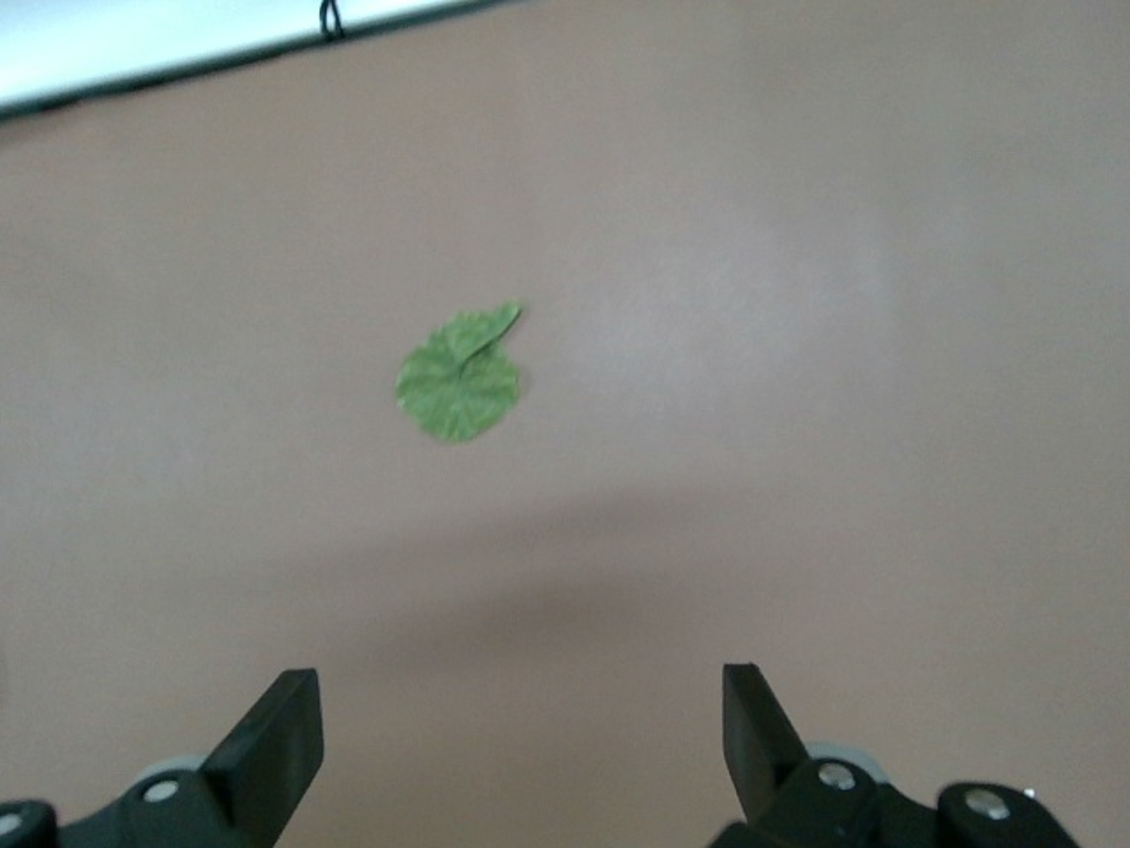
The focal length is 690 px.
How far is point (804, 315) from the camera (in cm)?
61.9
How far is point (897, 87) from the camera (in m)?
0.605
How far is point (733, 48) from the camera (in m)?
0.616
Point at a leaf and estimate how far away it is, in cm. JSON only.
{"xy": [456, 384], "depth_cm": 64.5}
